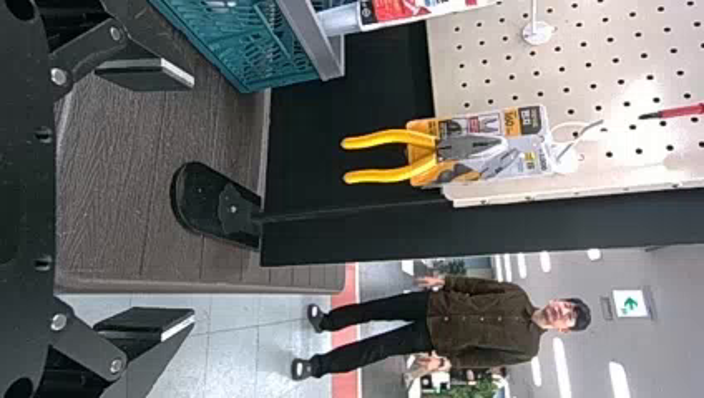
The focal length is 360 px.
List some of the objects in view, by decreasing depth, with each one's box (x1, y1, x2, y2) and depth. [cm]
green exit sign: [613, 290, 651, 318], 301.2 cm
teal plastic basket: [149, 0, 319, 93], 44.4 cm
white pegboard: [427, 0, 704, 206], 42.2 cm
yellow-handled pliers: [342, 129, 438, 184], 36.6 cm
red screwdriver: [639, 103, 704, 119], 32.3 cm

